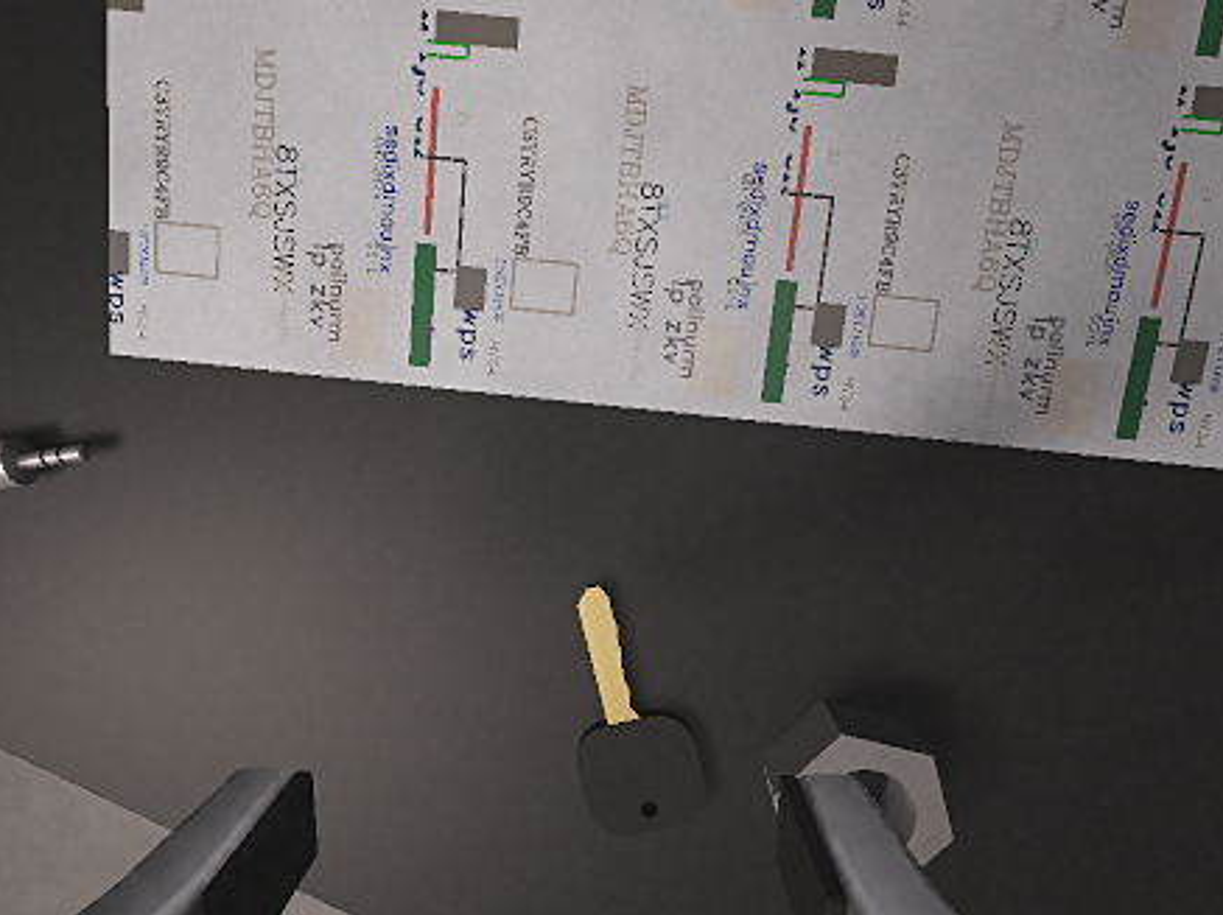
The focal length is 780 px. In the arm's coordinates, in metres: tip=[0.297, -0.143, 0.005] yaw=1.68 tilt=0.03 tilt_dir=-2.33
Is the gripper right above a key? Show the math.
Key: pixel (633, 745)
Going straight down, the gripper lands at: (578, 657)
Offset right in the image ~ 0.012 m
Offset up in the image ~ -0.018 m
Image right, in the arm's axes = (cos(yaw), sin(yaw)) = (cos(1.68), sin(1.68)) = (-0.109, 0.994)
Image up, in the arm's axes = (-sin(yaw), cos(yaw)) = (-0.994, -0.109)
Move = offset right * image right + offset up * image up = 0.012 * (-0.109, 0.994) + (-0.018) * (-0.994, -0.109) = (0.017, 0.014) m
New position = tip + move = (0.297, -0.143) + (0.017, 0.014) = (0.314, -0.129) m
Length of the move = sqrt(0.017**2 + 0.014**2) = 0.022 m
Lined up (within 0.02 m)? 0.022 >= 0.02, so no
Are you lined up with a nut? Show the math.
Nut: pixel (880, 748)
Going straight down, the gripper lands at: (578, 657)
Offset right in the image ~ 0.061 m
Offset up in the image ~ -0.012 m
Image right, in the arm's axes = (cos(yaw), sin(yaw)) = (cos(1.68), sin(1.68)) = (-0.109, 0.994)
Image up, in the arm's axes = (-sin(yaw), cos(yaw)) = (-0.994, -0.109)
Move = offset right * image right + offset up * image up = 0.061 * (-0.109, 0.994) + (-0.012) * (-0.994, -0.109) = (0.005, 0.062) m
New position = tip + move = (0.297, -0.143) + (0.005, 0.062) = (0.302, -0.081) m
Length of the move = sqrt(0.005**2 + 0.062**2) = 0.062 m
Lined up (within 0.02 m)? 0.062 >= 0.02, so no
